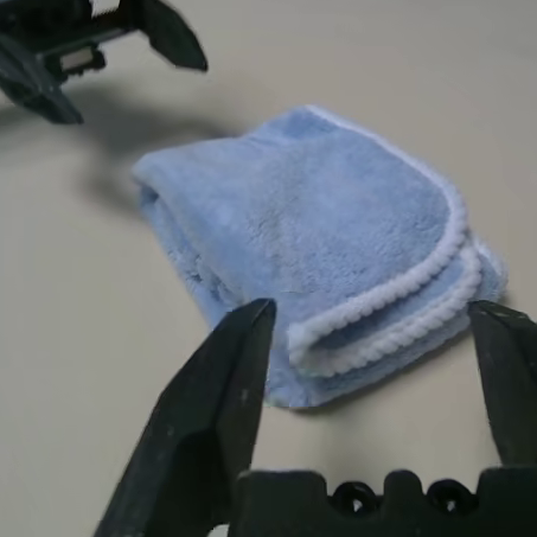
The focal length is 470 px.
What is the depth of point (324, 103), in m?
0.365
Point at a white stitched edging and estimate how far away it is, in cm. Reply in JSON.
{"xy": [305, 333], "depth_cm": 16.7}
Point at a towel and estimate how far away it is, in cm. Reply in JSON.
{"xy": [305, 211], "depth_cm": 20.8}
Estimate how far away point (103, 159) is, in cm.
31.1
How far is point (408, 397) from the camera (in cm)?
19.0
